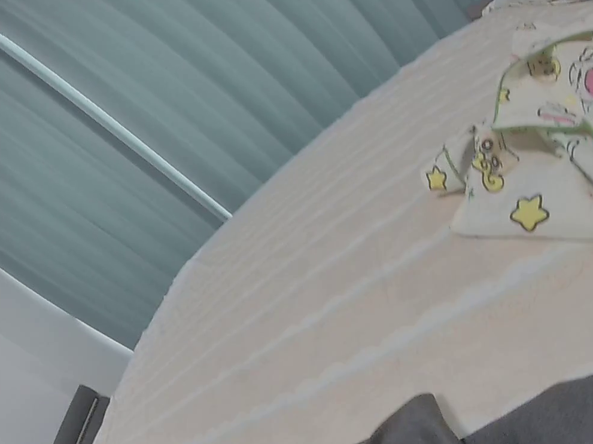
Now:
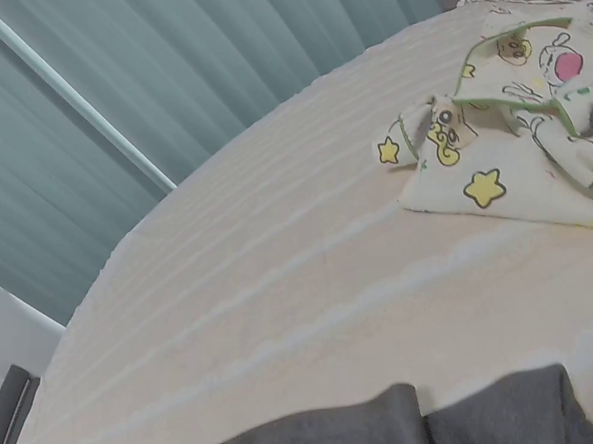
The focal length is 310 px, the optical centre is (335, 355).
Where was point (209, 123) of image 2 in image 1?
[257, 153]
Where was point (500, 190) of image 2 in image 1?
[544, 214]
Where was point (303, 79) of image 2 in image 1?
[342, 103]
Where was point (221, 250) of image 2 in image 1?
[284, 278]
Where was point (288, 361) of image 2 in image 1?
[357, 381]
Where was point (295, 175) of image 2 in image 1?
[349, 203]
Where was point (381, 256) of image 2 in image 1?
[438, 281]
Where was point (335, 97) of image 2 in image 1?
[378, 121]
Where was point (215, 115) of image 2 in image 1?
[263, 144]
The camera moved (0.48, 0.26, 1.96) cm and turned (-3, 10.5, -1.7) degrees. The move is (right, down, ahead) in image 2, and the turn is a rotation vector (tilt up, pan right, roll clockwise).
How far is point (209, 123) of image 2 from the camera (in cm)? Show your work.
Match in image 1: (257, 153)
Lens distortion: too large to triangulate
Depth by eye ~ 108.9 cm
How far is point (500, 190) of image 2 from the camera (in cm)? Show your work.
Match in image 1: (544, 214)
Lens distortion: too large to triangulate
Depth by eye ~ 13.8 cm
